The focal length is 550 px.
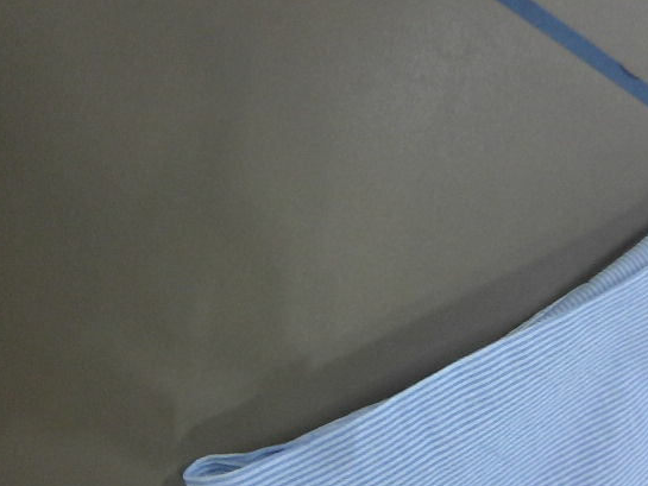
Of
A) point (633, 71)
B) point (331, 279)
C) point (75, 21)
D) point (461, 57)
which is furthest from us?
point (633, 71)

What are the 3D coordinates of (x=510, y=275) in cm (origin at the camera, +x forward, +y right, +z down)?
(23.0, 7.7, 1.3)

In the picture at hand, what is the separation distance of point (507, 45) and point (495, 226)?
0.074 metres

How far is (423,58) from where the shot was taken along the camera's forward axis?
21.6cm

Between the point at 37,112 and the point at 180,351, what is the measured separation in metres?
0.086

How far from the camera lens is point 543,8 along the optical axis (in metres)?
0.237

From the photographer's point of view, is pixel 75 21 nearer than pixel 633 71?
Yes

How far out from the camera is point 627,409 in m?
0.238

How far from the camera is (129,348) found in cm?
17.4

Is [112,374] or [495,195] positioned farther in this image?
[495,195]

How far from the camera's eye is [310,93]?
20.0 cm

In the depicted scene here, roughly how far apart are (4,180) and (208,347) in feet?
0.265

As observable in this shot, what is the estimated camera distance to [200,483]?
167mm

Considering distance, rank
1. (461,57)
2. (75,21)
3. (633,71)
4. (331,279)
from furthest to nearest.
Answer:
(633,71)
(461,57)
(331,279)
(75,21)

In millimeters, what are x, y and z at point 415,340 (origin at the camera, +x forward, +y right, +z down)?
(213, 35, 38)

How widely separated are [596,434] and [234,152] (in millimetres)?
186

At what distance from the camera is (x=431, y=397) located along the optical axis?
19.1cm

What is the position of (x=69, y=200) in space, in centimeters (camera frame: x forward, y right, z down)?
(16.9, -7.8, -1.3)

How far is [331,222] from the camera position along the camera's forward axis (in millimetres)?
201

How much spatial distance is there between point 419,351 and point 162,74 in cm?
13.6

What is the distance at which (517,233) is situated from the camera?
23.1cm

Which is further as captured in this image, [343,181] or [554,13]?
[554,13]

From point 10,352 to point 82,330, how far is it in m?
0.021
